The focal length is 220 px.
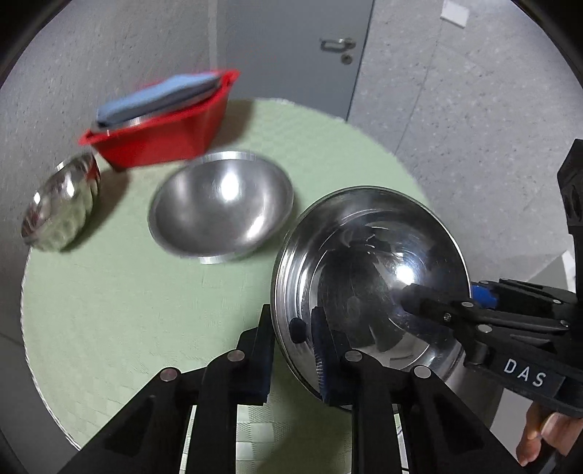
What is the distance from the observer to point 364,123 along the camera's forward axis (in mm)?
824

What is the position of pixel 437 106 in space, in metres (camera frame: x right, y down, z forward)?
(0.531, -0.509, 0.570)

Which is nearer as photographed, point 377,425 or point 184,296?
point 377,425

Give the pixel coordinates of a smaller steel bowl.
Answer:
(222,207)

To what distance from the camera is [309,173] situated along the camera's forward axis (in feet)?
0.998

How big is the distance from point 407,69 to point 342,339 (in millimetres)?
894

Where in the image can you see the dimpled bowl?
(62, 207)

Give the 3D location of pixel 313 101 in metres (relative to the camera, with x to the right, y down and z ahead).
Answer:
(0.115, -0.708, 0.926)

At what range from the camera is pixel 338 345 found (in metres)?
0.085

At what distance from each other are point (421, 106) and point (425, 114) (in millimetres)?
36

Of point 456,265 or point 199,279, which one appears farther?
point 199,279

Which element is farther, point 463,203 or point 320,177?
point 463,203

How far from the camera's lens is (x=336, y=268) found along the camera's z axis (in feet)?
0.511

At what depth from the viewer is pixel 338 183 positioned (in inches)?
11.75

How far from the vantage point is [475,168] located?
62.3cm

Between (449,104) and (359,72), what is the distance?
38.1cm

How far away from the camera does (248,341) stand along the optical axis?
8.9cm

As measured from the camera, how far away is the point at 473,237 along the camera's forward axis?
0.813m

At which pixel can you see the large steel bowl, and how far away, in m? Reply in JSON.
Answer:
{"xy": [368, 263], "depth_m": 0.160}

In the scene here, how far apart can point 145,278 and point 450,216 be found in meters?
1.112
